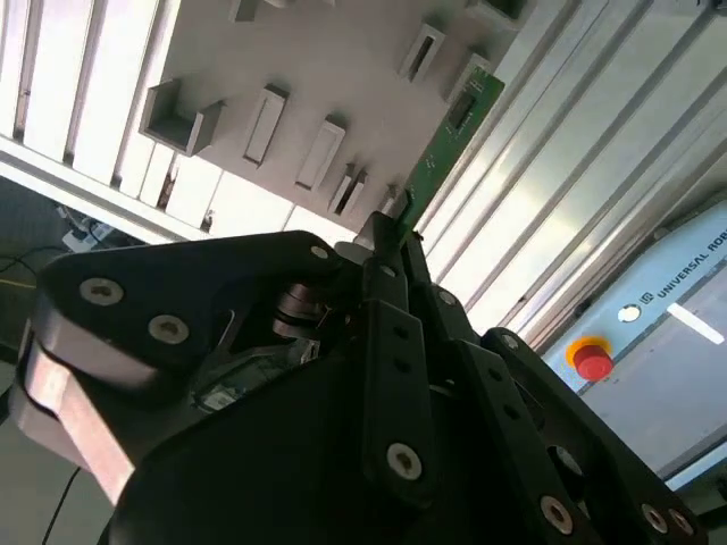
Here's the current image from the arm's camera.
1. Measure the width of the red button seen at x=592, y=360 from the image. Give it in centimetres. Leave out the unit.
2.7
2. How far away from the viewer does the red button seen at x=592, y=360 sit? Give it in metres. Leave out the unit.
0.369
